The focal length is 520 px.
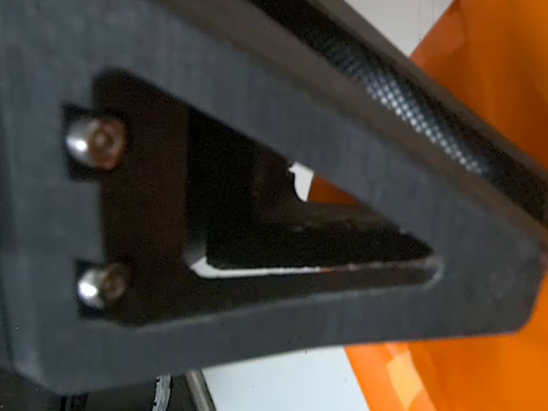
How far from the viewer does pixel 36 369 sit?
88 millimetres

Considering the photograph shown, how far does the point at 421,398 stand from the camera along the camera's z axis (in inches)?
3.40

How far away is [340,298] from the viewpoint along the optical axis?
76 mm

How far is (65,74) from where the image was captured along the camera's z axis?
0.073 m

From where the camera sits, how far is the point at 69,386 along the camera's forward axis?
8.9 centimetres

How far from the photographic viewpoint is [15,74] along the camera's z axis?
0.073 meters

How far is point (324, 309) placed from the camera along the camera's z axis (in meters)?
0.078
